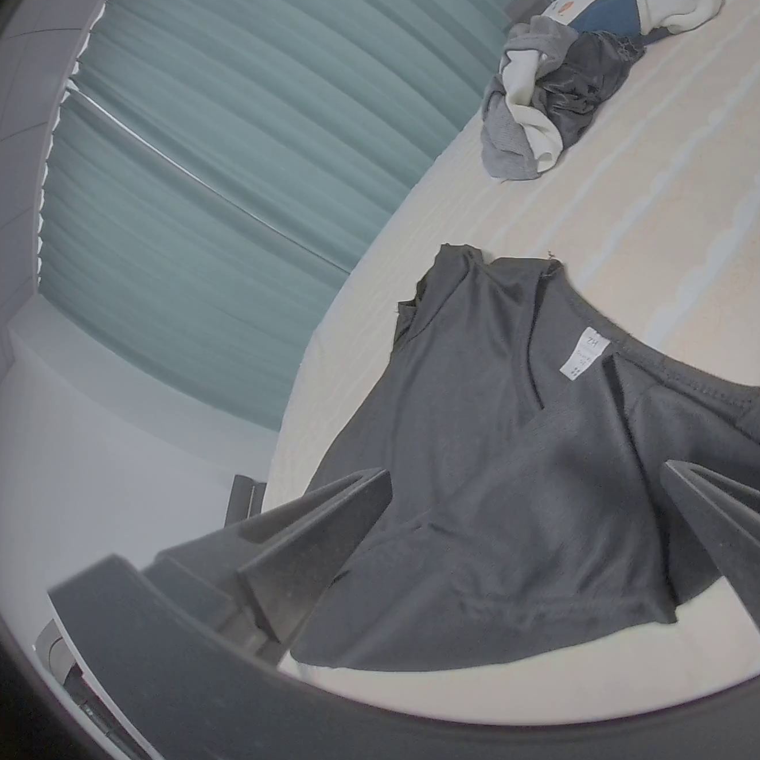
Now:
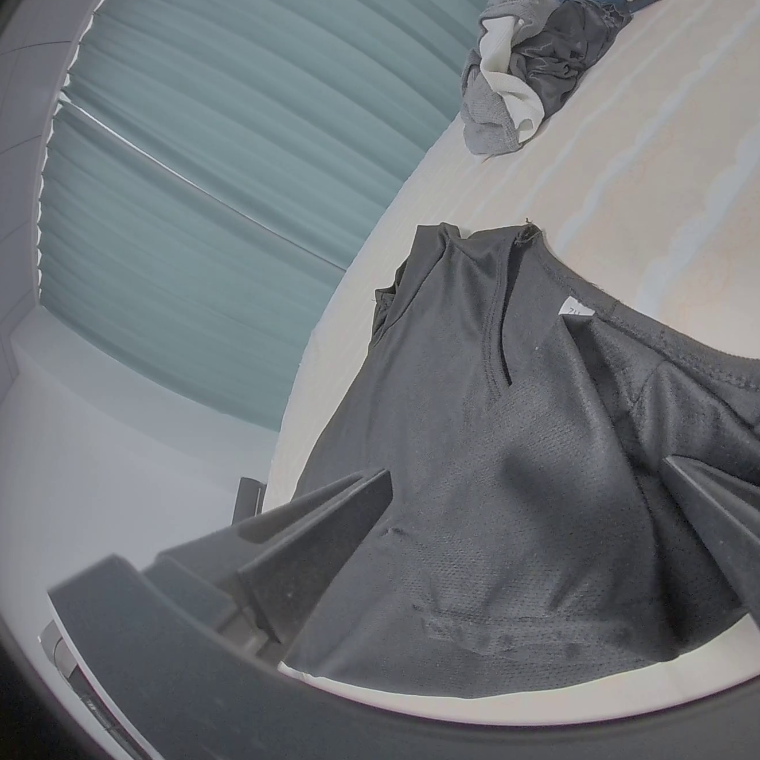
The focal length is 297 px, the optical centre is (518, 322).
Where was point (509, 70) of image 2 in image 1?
[531, 103]
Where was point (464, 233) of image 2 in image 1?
[488, 257]
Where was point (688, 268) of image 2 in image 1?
[688, 313]
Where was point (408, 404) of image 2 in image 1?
[437, 411]
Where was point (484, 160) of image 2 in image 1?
[501, 182]
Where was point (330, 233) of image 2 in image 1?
[334, 235]
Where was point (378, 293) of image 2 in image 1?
[400, 305]
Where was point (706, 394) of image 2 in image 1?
[697, 411]
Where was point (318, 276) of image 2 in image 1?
[320, 277]
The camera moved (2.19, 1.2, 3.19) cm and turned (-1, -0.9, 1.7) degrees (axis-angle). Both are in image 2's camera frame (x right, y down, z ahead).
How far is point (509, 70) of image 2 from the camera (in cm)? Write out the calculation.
Match in image 1: (531, 103)
Lens distortion: too large to triangulate
Estimated depth: about 27.7 cm
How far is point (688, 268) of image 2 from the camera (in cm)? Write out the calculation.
Match in image 1: (688, 313)
Lens distortion: too large to triangulate
Estimated depth: about 11.0 cm
